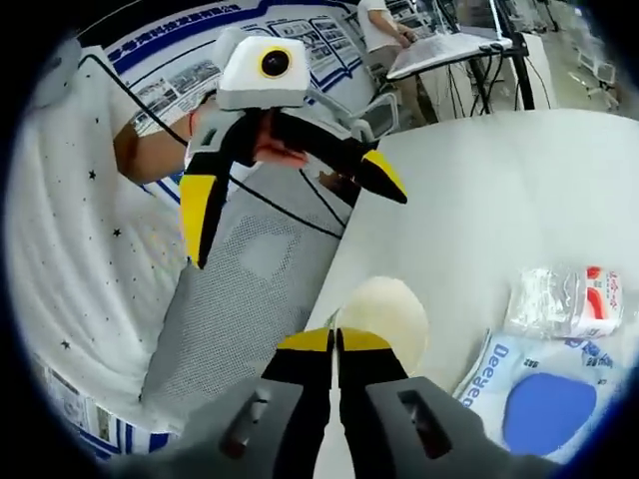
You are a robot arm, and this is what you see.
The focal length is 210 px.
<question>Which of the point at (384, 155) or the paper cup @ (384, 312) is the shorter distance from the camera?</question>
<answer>paper cup @ (384, 312)</answer>
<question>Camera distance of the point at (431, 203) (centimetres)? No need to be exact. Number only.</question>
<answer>26</answer>
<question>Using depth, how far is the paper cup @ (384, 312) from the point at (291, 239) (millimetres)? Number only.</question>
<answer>201</answer>
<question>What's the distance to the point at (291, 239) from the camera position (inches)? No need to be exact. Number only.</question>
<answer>12</answer>
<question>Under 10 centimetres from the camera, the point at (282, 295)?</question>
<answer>no</answer>
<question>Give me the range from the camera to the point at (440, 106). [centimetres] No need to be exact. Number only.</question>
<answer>128</answer>
